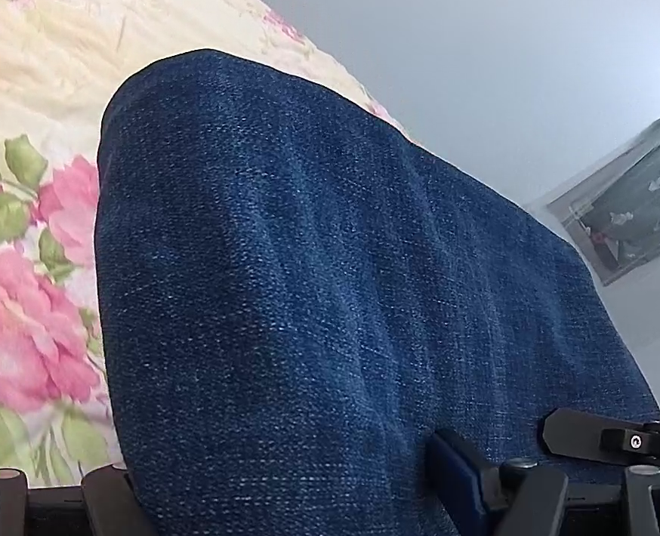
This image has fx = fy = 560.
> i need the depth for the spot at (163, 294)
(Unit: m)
0.107 metres
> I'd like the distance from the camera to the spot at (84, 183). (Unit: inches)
15.5 inches
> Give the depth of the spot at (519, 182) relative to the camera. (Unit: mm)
2613 millimetres
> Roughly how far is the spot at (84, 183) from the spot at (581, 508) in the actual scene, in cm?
39.9 centimetres
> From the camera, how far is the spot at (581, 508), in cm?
8.8 centimetres
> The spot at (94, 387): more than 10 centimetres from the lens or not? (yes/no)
Yes
